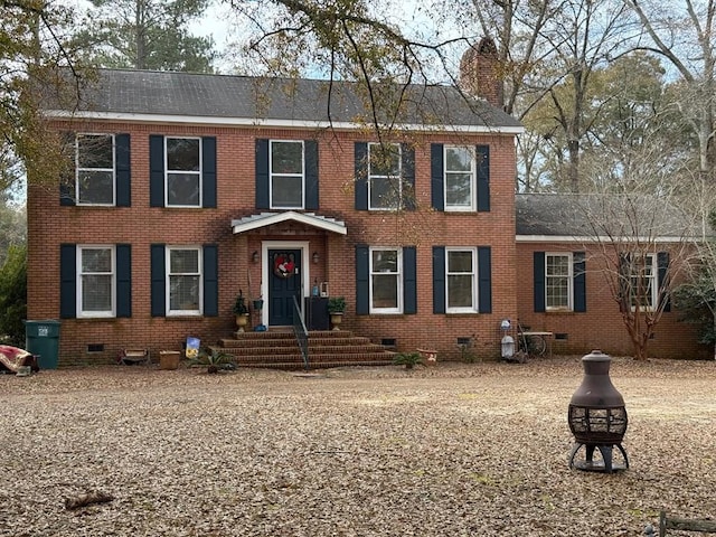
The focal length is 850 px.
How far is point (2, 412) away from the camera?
1103 centimetres

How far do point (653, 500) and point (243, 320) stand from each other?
499 inches

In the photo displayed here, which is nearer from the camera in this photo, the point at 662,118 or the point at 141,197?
the point at 141,197

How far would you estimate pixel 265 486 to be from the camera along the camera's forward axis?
678cm

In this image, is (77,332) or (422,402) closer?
(422,402)

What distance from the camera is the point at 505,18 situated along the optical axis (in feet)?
38.0

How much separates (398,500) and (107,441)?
3.73 m

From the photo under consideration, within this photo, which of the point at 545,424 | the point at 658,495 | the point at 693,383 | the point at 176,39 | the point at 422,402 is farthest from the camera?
the point at 176,39

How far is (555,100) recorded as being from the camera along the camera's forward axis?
30797 mm

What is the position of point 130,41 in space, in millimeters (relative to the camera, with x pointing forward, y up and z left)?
(31234, 8371, 8412)

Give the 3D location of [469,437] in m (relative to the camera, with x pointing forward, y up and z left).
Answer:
(8.85, -1.77, -1.17)

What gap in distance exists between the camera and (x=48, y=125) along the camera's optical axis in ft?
54.1

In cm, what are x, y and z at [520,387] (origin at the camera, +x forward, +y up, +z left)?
(1439, -203, -277)

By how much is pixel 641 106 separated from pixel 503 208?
1645 cm

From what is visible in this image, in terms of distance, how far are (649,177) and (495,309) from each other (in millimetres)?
4817

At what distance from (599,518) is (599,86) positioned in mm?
30206

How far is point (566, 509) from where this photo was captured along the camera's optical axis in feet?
20.5

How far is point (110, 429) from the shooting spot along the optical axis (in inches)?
374

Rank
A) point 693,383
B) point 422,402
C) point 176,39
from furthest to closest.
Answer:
point 176,39
point 693,383
point 422,402

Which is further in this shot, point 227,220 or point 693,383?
point 227,220

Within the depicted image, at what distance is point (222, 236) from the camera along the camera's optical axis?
1844 centimetres

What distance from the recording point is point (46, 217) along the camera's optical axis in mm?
17578

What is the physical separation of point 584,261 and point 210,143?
980 centimetres
